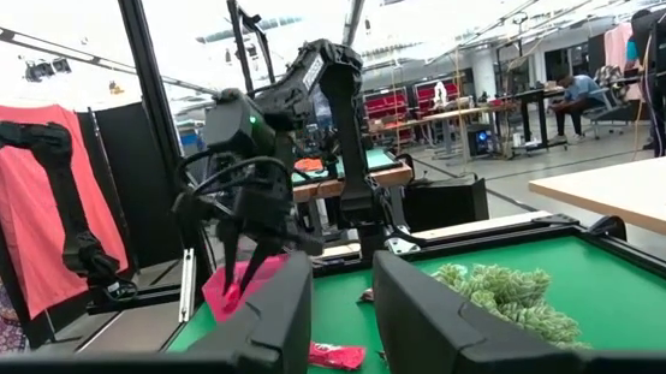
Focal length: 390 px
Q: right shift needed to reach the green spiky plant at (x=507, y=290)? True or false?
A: true
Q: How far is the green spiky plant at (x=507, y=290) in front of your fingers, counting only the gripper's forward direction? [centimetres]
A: 17.0 centimetres
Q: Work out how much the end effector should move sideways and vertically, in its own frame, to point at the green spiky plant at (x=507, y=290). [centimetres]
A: right: 15.2 centimetres; down: 11.3 centimetres
